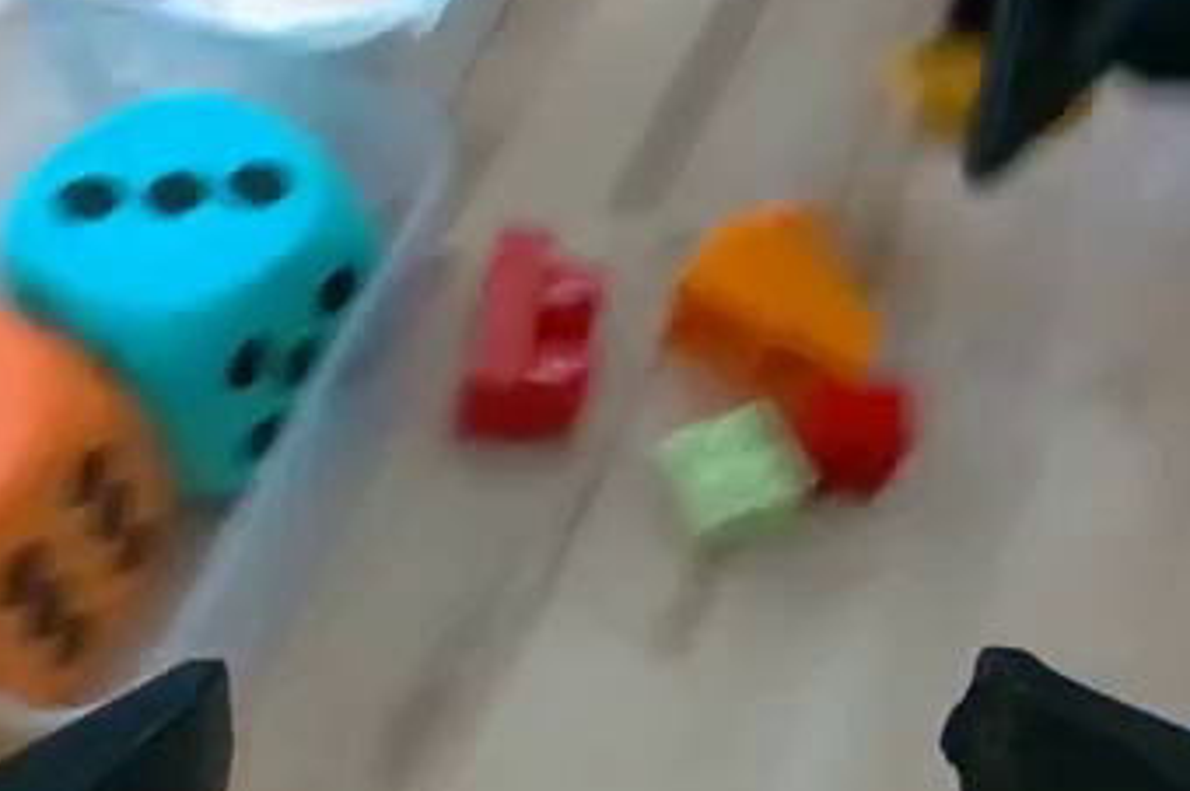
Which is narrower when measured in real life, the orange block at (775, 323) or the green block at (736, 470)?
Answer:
green block
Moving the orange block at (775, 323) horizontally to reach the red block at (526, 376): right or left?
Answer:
left
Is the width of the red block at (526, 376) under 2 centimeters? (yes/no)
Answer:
no
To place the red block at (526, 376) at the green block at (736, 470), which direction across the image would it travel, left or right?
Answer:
right
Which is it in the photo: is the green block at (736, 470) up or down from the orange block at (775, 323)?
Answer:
down
